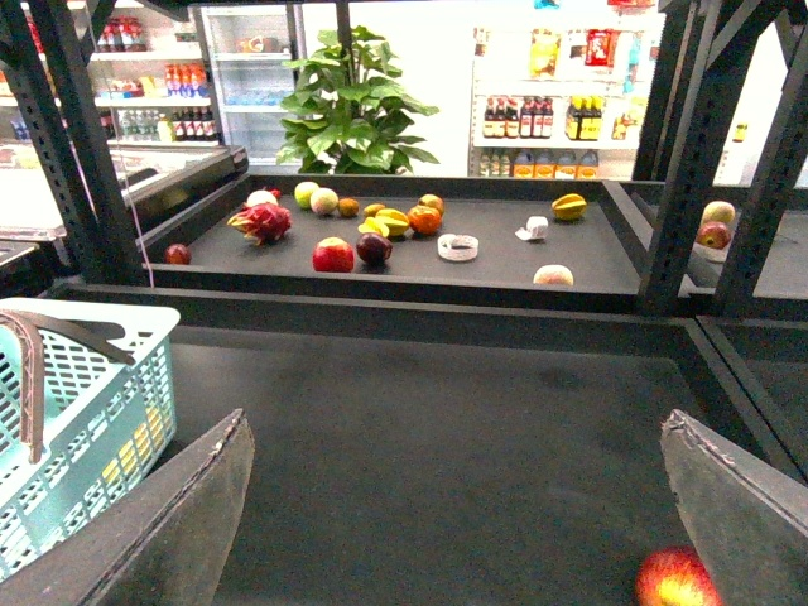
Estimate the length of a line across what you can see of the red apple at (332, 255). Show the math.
True size: about 8.6 cm
Edge pixels: (313, 255), (352, 255)
Size in the image = 352 - 313 = 39 px
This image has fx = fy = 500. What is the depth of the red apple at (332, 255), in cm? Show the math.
Distance from the camera = focal length * true size / size in the image = 500 * 8.6 / 39 = 110.3 cm
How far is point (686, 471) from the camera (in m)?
0.091
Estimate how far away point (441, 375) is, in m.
0.804
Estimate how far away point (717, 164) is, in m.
0.710
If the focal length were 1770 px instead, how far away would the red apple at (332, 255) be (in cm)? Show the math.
Distance from the camera = focal length * true size / size in the image = 1770 * 8.6 / 39 = 390.3 cm
